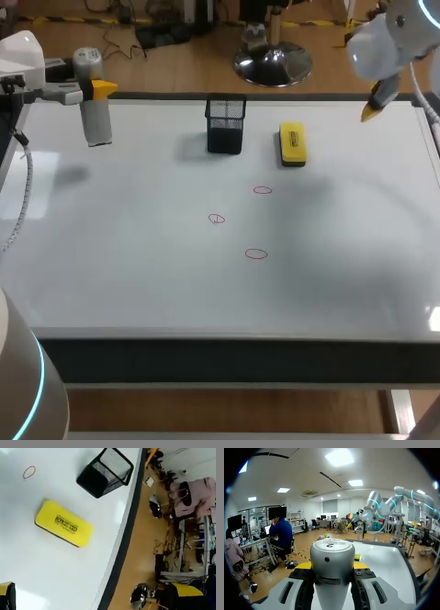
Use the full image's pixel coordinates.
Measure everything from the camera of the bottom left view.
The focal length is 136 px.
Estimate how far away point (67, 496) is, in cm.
28.4
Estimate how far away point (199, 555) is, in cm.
289.5
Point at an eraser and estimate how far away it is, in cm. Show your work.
Position in the image: (64, 522)
Edge pixels: (58, 537), (71, 512)
Size in pixels = sqrt((71 - 58)**2 + (537 - 512)**2) = 28 px
True size ~ 5.4 cm
Distance = focal length * true size / size in pixels = 136 * 5.4 / 28 = 26.2 cm
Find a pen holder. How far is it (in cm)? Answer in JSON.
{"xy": [106, 470], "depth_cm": 23.1}
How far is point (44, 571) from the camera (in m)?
0.234
